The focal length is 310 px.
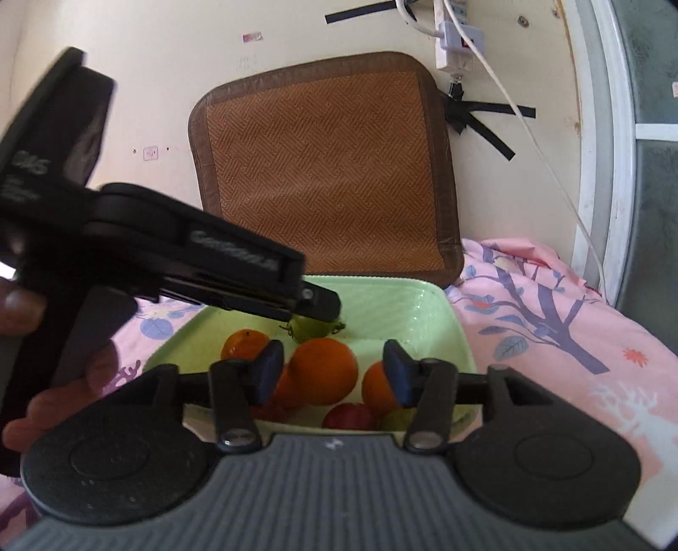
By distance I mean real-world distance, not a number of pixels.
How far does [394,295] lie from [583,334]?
19.8 centimetres

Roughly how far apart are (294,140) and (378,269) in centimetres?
21.5

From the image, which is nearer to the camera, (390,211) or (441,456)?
(441,456)

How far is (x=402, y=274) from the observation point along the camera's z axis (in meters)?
0.40

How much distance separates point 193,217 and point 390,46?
1.420 feet

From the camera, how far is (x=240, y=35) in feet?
1.24

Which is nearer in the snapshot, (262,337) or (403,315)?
(262,337)

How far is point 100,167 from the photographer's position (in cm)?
46.0

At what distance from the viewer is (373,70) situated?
370 mm

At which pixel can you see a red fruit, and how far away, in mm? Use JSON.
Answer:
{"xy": [350, 416], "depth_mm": 140}

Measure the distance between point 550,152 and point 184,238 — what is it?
0.53 metres

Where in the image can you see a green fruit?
(312, 326)

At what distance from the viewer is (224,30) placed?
1.227 ft

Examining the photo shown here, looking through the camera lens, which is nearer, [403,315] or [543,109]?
[403,315]

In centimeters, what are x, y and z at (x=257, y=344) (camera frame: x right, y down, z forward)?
(-4.8, 4.7, 19.7)

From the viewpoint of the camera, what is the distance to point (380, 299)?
9.88 inches

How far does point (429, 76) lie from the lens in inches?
14.52

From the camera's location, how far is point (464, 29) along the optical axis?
297mm

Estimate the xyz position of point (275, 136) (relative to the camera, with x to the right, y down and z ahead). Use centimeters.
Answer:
(-7.8, -19.2, 41.6)

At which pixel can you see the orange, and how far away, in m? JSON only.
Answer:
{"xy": [323, 370], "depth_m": 0.158}
